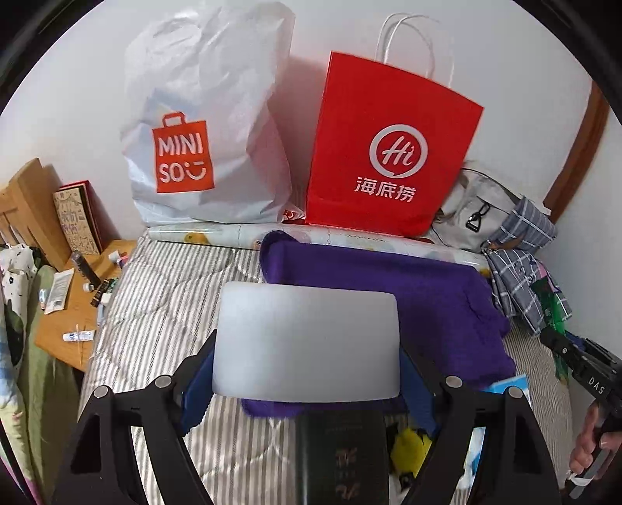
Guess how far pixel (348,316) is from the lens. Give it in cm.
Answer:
It's roughly 10.0 centimeters from the lens.
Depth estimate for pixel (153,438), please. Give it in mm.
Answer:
The camera is 43 millimeters from pixel (153,438).
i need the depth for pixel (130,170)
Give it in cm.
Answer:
Depth: 24.7 centimeters.
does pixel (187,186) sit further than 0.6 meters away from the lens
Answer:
nope
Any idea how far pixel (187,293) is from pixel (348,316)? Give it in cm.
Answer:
The distance is about 25.3 centimeters.
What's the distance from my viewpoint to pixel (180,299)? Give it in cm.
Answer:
It's 27.7 centimeters away.
